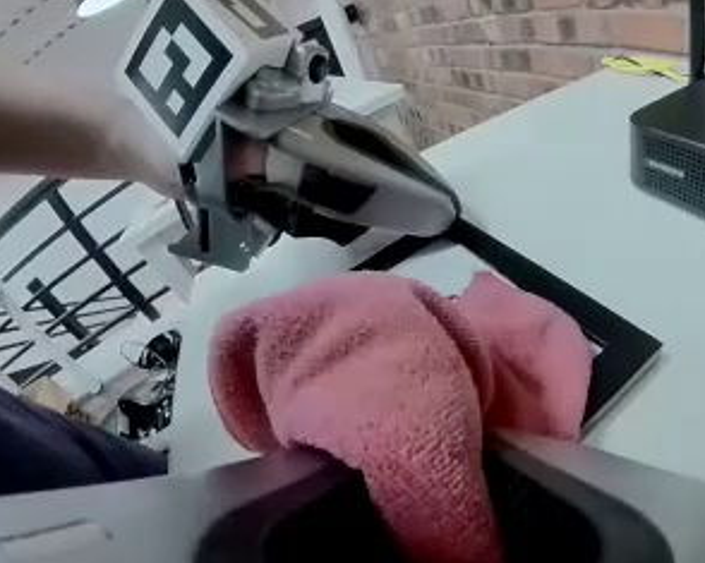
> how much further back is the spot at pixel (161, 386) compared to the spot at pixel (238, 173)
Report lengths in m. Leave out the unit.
1.337
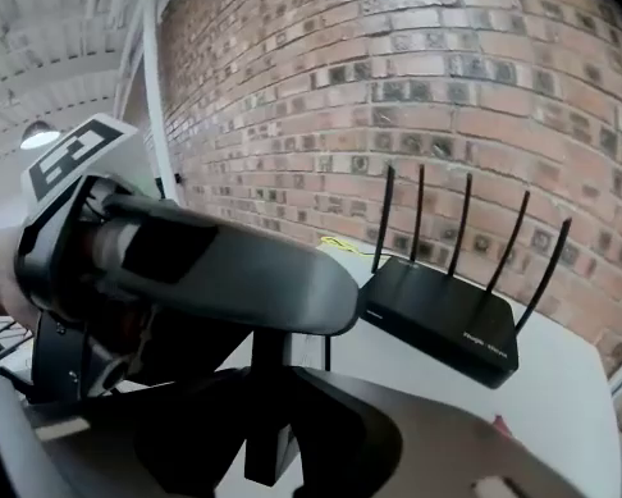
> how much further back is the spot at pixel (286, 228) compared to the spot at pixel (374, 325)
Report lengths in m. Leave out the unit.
0.477
